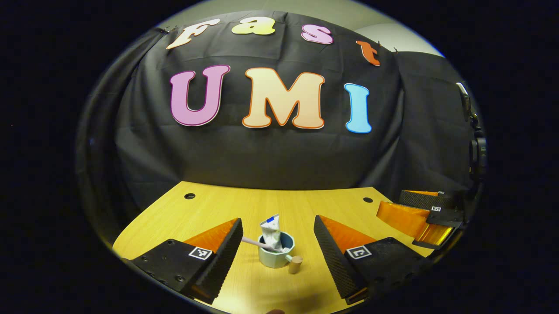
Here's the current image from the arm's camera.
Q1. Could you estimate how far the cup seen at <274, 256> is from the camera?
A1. 21.5cm.

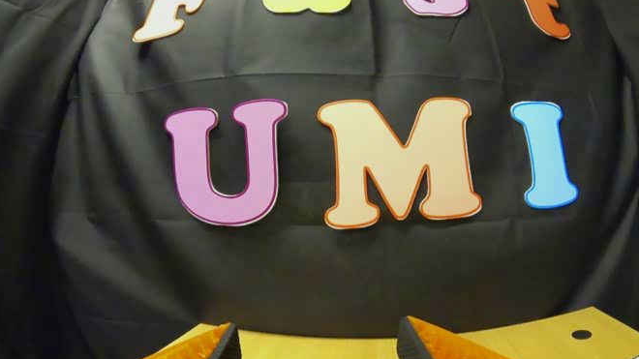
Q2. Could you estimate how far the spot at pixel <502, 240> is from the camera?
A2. 60.2cm.

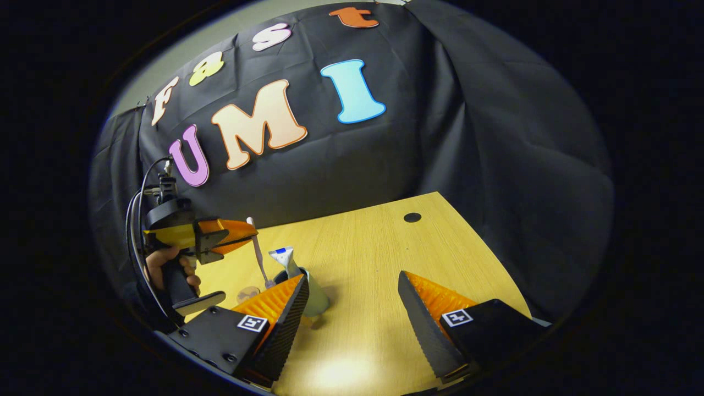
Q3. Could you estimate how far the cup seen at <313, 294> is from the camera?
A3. 25.6cm.

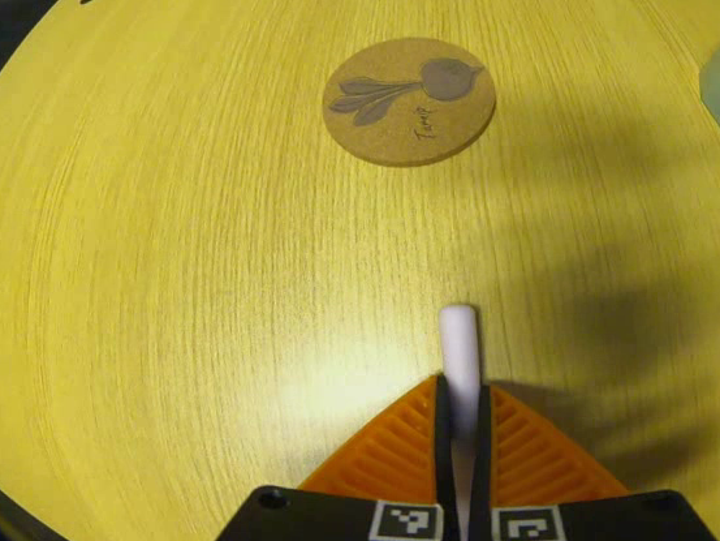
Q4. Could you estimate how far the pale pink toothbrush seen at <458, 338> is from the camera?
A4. 14.6cm.

